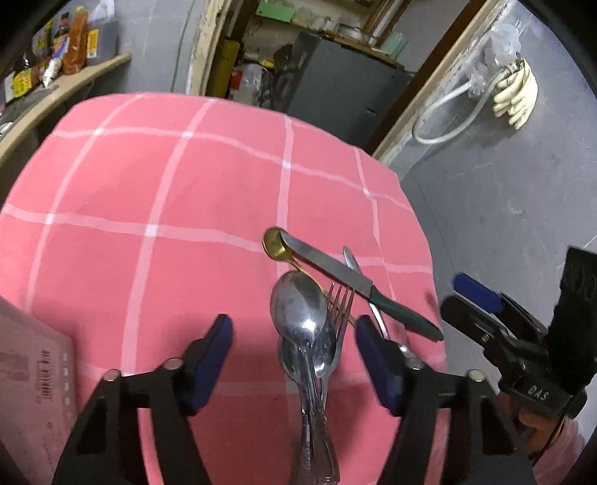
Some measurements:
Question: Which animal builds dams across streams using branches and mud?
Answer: The beaver

Question: Figure out whether pixel 286,359 or the gold spoon at 276,243 is nearer the camera.
Answer: pixel 286,359

Question: Give the depth of the green-handled knife at 358,284 relative to the camera. No need to be exact.
Answer: 0.19 meters

Question: What's the distance from my viewpoint to the fork at 340,306? No need to be exact.
Answer: 0.17 meters

Question: Where along the depth axis is pixel 221,296, counting from the camera? No need to be exact.
Answer: 0.15 meters

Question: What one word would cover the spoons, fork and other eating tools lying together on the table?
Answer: Cutlery

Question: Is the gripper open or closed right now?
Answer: It is open.

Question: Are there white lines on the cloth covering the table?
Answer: Yes, there are.

